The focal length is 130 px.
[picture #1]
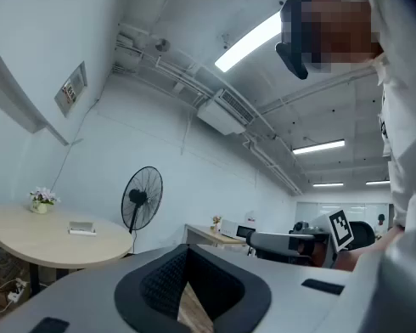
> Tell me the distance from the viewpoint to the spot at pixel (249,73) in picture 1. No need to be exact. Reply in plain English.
216 cm, roughly.
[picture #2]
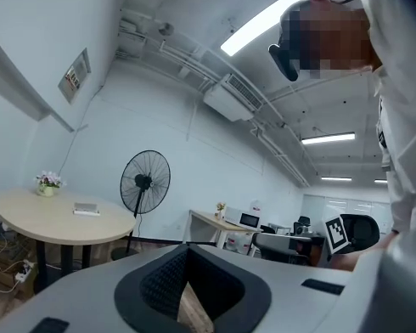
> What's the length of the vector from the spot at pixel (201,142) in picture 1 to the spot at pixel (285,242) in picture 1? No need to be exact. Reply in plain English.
Around 281 cm.
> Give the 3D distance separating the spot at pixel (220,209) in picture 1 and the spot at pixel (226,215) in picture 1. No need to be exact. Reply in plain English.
It's about 25 cm.
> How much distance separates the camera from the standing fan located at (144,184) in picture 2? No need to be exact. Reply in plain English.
Maybe 144 cm.
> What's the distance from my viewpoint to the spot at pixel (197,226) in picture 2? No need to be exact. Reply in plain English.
The depth is 254 cm.
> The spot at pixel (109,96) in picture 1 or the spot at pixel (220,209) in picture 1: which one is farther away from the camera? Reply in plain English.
The spot at pixel (220,209) in picture 1 is the more distant one.
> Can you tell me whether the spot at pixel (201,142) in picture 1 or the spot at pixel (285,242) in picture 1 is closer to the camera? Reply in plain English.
The spot at pixel (285,242) in picture 1 is closer.
